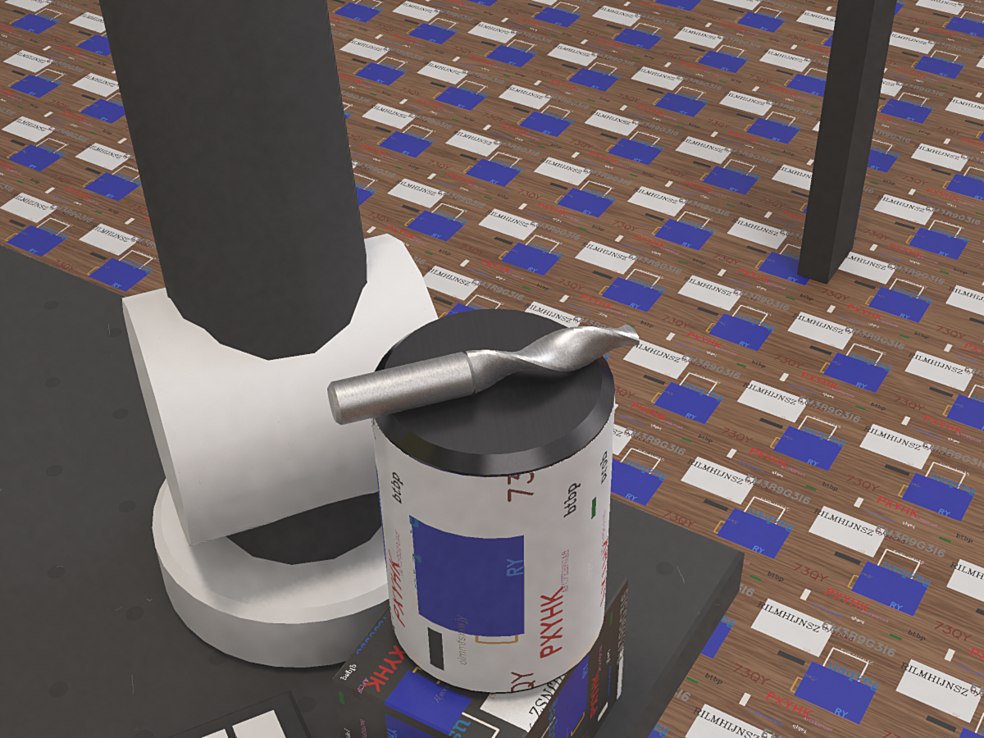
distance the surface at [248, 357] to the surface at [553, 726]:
6.5 in
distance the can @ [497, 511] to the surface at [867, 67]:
56.7 in
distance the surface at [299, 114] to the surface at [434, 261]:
59.4 in
